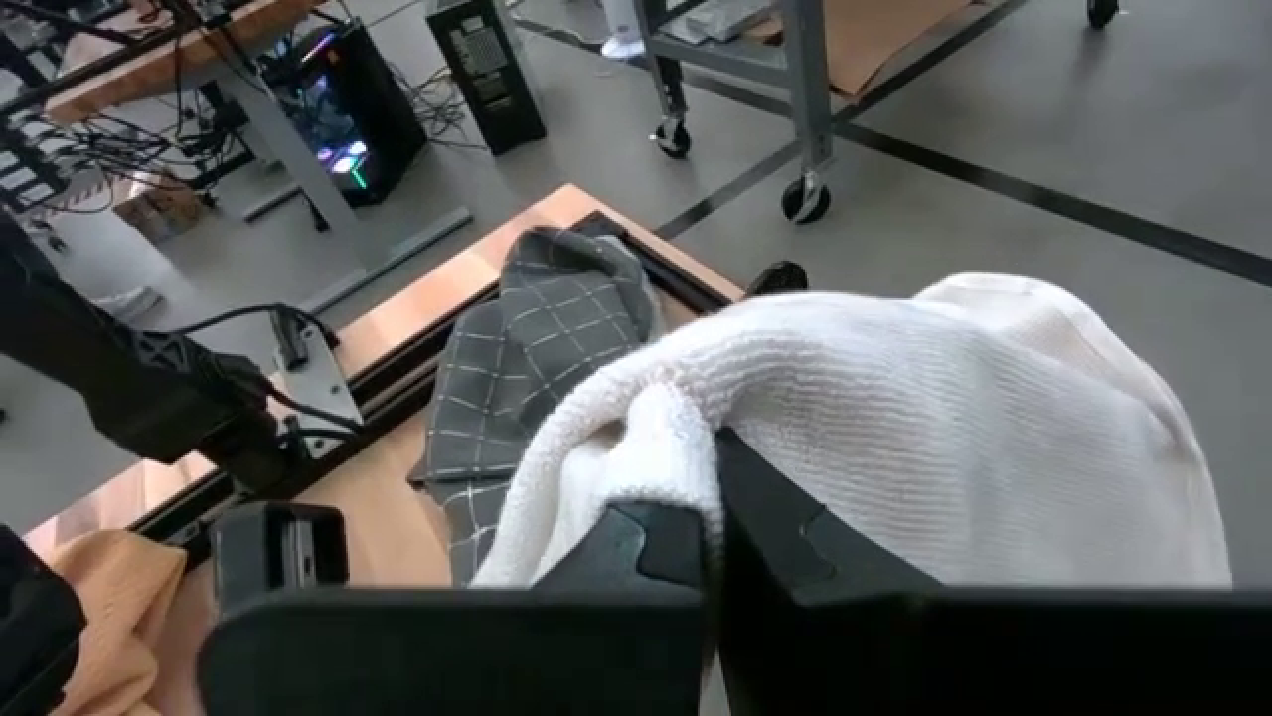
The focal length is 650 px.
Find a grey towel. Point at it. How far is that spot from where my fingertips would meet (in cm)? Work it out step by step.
Where the fingertips would meet: pixel (696, 469), depth ≈ 10.9 cm
Grey towel: pixel (571, 315), depth ≈ 49.0 cm
Ahead = object depth - fingertip depth = 49.0 - 10.9 = 38.1 cm
Right of the fingertips ≈ -5.8 cm
Down from the fingertips ≈ -5.2 cm
Distance = sqrt(ahead^2 + right^2 + down^2) = sqrt(38.1^2 + (-5.8)^2 + (-5.2)^2) = 38.9 cm
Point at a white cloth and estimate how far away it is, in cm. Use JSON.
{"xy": [956, 408], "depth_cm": 13.5}
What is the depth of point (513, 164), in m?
2.422
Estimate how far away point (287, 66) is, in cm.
238.2
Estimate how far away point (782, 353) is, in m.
0.113
